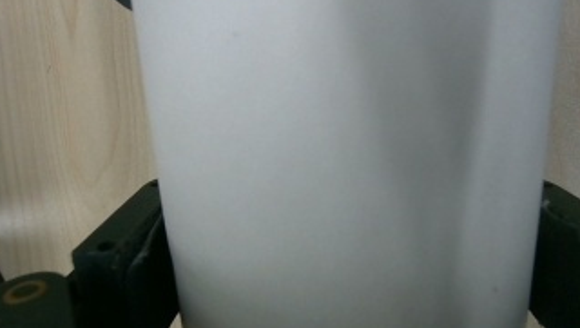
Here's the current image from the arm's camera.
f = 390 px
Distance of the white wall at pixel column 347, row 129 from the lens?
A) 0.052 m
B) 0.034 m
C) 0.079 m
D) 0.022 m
A
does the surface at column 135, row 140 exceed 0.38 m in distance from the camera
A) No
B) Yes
A
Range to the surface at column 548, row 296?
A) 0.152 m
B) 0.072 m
B
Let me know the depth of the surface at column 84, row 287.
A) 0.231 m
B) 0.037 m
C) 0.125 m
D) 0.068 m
D
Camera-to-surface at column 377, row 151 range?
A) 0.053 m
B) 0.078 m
A
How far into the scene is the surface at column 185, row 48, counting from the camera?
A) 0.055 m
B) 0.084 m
A
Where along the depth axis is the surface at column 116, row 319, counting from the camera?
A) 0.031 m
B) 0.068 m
B
